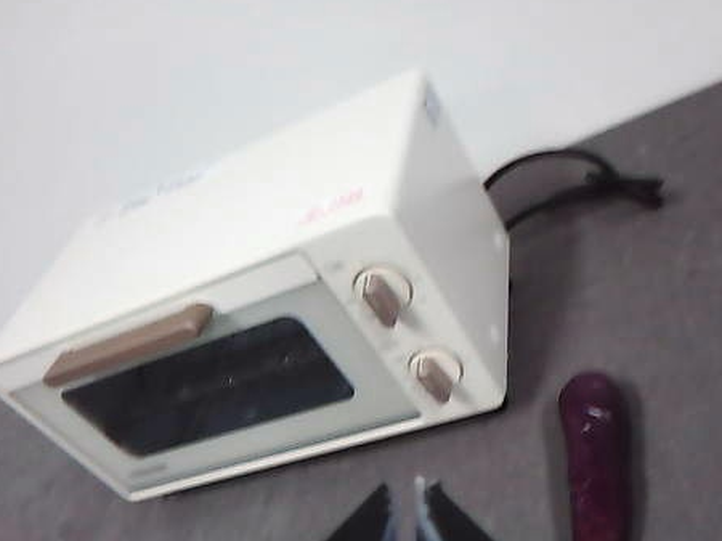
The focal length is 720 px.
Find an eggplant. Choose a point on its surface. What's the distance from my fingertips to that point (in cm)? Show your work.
Where the fingertips would meet: pixel (413, 499), depth ≈ 13.4 cm
Eggplant: pixel (591, 403), depth ≈ 45.7 cm
Forward = object depth − fingertip depth = 45.7 − 13.4 = 32.3 cm
Right of the fingertips ≈ 11.2 cm
Down from the fingertips ≈ 0.2 cm
Distance = √(forward² + right² + down²) = √(32.3² + 11.2² + 0.2²) = 34.2 cm
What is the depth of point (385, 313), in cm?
44.9
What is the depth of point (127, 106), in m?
0.77
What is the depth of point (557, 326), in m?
0.59
